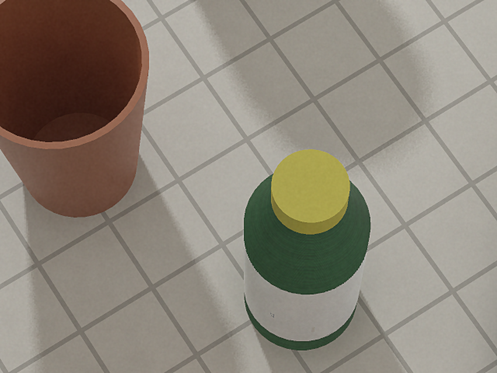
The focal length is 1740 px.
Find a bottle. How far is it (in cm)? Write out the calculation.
Location: (304, 251)
Edge pixels: (244, 249), (366, 249)
Span in pixels = 366 - 244 = 122 px
Physical span ≈ 5.0 cm
Depth = focal length × physical span / span in pixels = 1740 × 5.0 / 122 = 71.3 cm
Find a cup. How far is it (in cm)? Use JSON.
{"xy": [71, 98], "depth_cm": 80.8}
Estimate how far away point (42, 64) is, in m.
0.78
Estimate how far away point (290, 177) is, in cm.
66.5
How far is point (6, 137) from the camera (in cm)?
70.0
